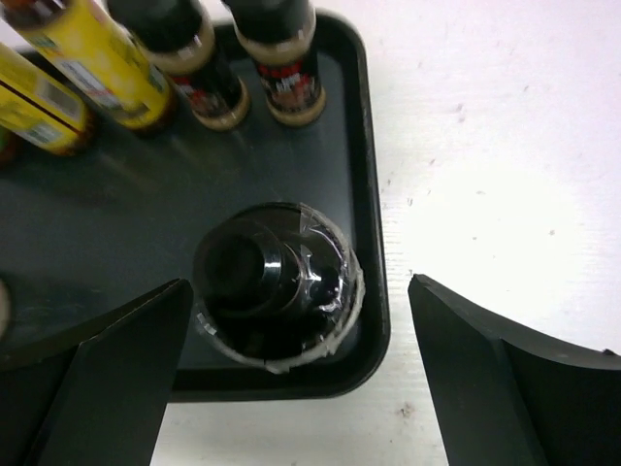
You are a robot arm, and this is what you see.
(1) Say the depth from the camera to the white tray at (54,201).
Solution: There isn't a white tray in this view.
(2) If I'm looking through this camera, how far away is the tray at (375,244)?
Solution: Relative to the camera, the tray at (375,244) sits at a depth of 22.0 cm.
